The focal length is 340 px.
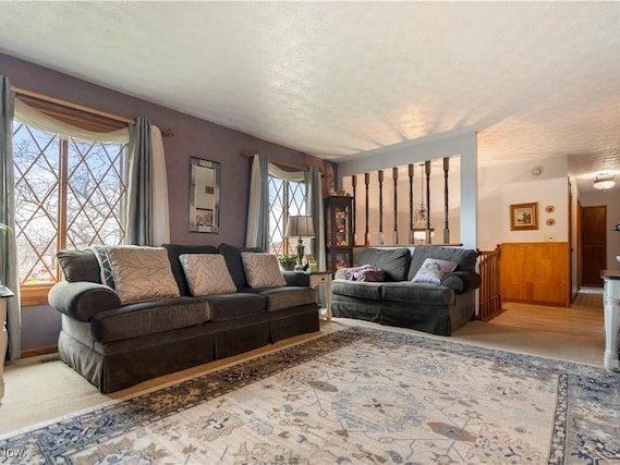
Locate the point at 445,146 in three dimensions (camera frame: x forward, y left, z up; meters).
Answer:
(4.51, -1.79, 1.14)

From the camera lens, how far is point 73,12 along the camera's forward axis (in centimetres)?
211

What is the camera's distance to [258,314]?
291cm

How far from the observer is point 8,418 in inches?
68.2

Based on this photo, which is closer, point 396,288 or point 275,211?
point 396,288

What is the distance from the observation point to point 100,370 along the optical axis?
205 centimetres

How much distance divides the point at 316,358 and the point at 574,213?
20.5 ft

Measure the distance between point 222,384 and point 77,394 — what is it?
832 millimetres

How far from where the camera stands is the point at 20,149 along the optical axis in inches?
109

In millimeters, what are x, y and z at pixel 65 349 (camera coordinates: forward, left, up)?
(2507, 1785, -854)

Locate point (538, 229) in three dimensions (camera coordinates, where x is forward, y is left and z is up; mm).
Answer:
(5500, -3702, 51)

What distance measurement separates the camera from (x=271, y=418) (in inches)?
67.8

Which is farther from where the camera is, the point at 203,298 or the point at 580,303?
the point at 580,303

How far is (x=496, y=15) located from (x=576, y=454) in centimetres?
235

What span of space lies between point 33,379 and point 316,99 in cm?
315

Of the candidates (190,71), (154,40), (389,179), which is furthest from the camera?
(389,179)

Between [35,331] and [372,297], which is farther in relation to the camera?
[372,297]

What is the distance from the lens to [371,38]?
2.34 meters

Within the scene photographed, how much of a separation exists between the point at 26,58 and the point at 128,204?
1.31m

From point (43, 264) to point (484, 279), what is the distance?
4802mm

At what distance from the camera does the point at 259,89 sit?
314 cm

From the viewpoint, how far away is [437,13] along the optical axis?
2.07m

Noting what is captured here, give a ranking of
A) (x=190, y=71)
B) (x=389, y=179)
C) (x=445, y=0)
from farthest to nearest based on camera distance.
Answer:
(x=389, y=179), (x=190, y=71), (x=445, y=0)
